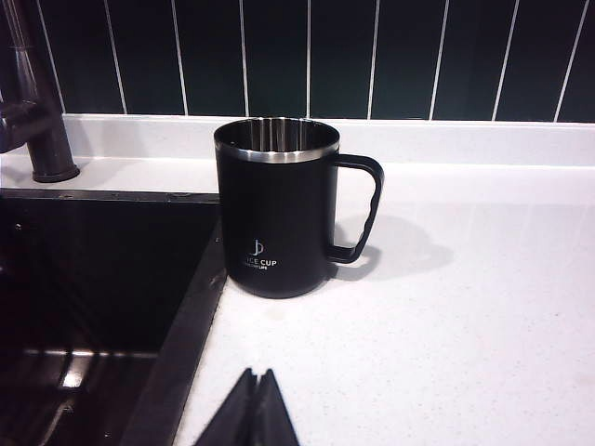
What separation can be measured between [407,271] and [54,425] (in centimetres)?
39.0

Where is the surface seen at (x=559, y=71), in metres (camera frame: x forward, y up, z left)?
(0.504, 0.179, -0.305)

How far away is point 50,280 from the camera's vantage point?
1.561 feet

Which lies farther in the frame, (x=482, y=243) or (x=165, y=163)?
(x=165, y=163)

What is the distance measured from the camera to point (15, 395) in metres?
0.464

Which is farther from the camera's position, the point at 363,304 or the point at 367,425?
the point at 363,304

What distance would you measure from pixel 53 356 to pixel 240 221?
1.267 feet

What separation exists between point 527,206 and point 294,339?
1.010ft

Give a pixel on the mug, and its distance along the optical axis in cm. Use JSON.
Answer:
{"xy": [277, 209], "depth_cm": 26.3}

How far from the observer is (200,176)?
507 millimetres

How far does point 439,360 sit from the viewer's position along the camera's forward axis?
25.2cm

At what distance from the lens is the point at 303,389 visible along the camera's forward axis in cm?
23.4

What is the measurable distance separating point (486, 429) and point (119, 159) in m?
0.507

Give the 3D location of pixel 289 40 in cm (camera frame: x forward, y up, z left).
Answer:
(49.5, 21.2, 1.6)

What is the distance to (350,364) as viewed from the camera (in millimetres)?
249

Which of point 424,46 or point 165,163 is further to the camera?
point 165,163

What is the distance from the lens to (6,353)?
51.4cm

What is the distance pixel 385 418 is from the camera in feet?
0.715
